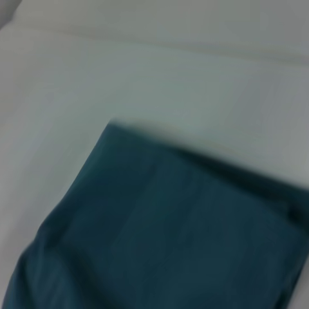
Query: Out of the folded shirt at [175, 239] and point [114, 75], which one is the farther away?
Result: point [114, 75]
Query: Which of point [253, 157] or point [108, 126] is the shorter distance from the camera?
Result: point [253, 157]
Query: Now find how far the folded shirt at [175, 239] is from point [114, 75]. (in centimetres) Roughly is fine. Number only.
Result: 26
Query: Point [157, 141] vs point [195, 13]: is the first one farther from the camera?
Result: no
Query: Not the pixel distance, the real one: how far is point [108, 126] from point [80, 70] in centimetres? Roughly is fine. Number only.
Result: 13
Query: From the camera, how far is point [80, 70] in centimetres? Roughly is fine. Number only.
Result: 57
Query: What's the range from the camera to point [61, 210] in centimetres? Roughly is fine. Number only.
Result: 45
